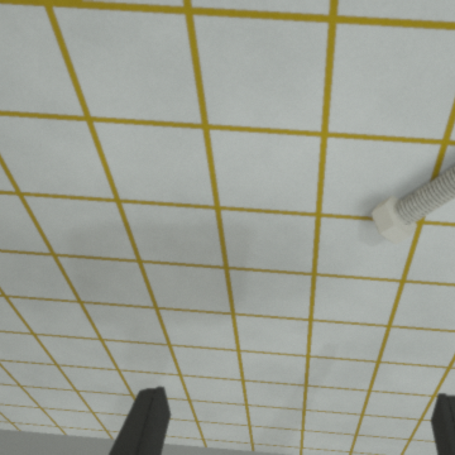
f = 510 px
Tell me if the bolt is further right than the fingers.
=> Yep
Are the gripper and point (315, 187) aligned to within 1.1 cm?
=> Nope
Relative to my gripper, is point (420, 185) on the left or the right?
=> Right
